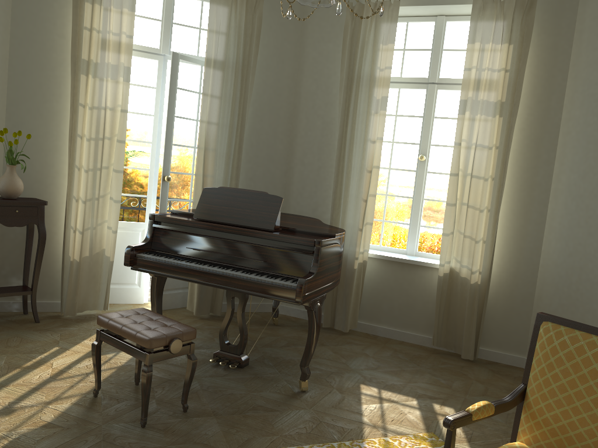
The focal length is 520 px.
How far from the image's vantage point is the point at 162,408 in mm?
3353

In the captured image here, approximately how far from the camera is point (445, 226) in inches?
197

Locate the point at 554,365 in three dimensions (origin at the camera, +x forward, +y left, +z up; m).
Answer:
(2.20, -1.08, -0.60)

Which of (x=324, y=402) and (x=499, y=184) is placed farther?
(x=499, y=184)

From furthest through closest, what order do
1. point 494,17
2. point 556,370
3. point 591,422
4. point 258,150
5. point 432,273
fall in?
point 258,150
point 432,273
point 494,17
point 556,370
point 591,422

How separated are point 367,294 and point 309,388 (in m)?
1.80

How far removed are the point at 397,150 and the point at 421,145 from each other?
0.27m

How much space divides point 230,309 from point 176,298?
1668mm

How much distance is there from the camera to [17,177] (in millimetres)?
4542

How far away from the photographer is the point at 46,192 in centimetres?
496

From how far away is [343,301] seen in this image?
5428mm

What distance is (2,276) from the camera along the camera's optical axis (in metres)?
4.92

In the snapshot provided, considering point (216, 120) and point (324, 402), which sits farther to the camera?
point (216, 120)

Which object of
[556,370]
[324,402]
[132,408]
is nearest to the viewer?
[556,370]

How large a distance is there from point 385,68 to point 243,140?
1601 mm

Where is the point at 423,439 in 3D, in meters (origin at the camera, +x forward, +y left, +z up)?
(3.29, -0.79, -1.37)

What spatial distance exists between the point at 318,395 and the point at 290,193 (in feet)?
8.53

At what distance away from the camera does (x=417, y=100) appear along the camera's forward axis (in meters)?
5.54

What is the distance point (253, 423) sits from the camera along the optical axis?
3276 millimetres

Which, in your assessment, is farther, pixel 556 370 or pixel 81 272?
pixel 81 272

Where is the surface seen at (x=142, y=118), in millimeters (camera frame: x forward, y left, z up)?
(5499, 1665, 1126)

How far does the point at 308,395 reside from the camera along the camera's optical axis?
3782 millimetres

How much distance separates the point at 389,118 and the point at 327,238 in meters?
2.43
